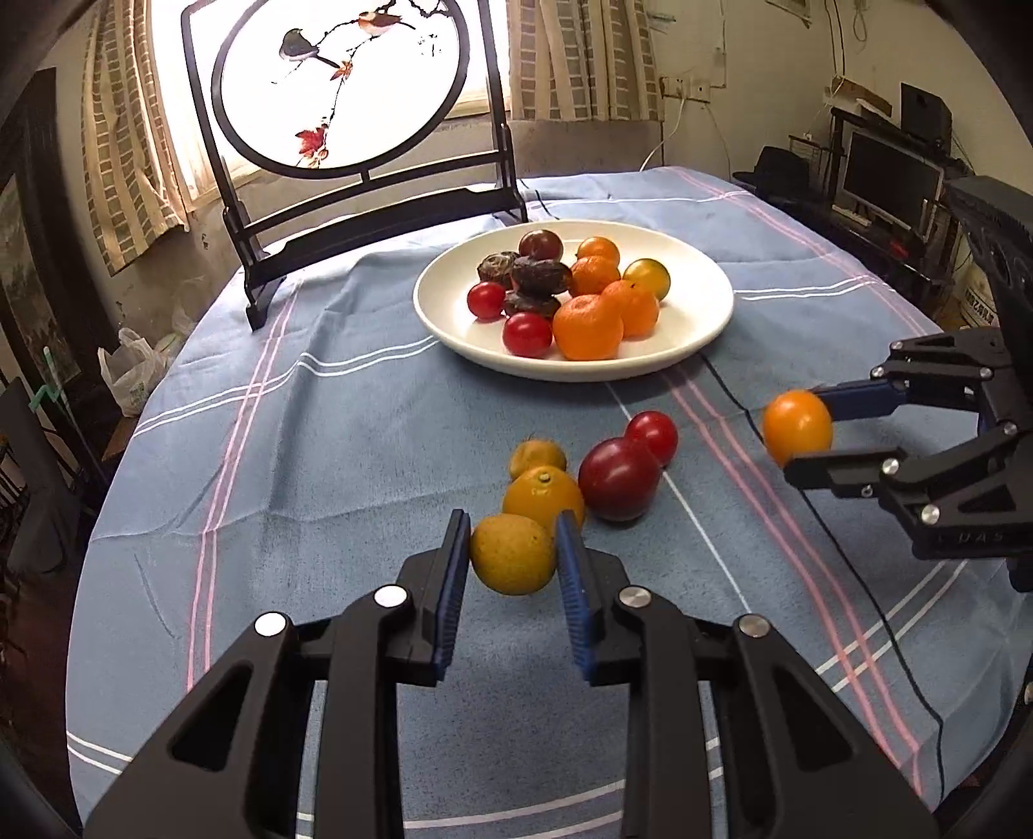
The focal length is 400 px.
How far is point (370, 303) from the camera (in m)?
0.37
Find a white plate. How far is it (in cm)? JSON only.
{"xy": [700, 304], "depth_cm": 28.3}
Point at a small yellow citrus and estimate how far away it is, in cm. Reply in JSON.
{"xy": [511, 554], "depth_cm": 10.6}
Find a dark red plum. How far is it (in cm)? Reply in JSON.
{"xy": [618, 478], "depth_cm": 16.6}
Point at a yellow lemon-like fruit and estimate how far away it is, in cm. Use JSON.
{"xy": [543, 499], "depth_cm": 15.9}
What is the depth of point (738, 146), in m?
0.97
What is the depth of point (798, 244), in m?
0.39
